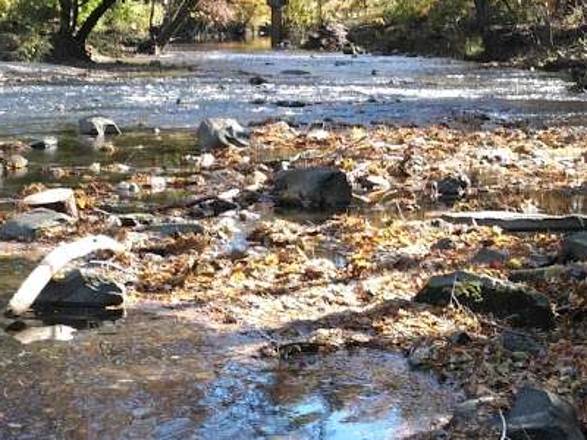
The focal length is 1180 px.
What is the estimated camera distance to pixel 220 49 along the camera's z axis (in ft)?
174

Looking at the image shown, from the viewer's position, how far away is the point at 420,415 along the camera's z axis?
5.31 meters

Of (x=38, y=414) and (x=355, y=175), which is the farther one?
(x=355, y=175)

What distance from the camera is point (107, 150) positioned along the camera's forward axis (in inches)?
631

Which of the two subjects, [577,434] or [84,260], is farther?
[84,260]

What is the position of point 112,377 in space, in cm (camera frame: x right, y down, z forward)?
(-89, 78, 588)

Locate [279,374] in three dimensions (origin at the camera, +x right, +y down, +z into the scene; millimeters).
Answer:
(-67, 782, 5973)

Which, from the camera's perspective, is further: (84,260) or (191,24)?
(191,24)

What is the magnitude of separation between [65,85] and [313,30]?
30.7 m

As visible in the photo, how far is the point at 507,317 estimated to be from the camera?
673 centimetres

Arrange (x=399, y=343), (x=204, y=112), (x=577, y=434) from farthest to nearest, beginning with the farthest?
(x=204, y=112), (x=399, y=343), (x=577, y=434)

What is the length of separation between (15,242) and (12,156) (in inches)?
221

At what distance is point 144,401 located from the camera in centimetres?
553

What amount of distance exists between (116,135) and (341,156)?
456cm

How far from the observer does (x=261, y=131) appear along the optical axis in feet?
57.8

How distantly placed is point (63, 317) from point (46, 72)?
2274 cm

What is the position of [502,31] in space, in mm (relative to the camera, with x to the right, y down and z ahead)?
(7062, -6370, 39381)

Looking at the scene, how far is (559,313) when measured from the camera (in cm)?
682

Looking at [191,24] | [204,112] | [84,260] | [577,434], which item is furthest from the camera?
[191,24]

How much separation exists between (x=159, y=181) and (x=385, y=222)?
11.0ft

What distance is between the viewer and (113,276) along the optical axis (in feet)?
26.6

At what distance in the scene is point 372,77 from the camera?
31.3m

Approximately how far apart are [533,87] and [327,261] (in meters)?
20.8
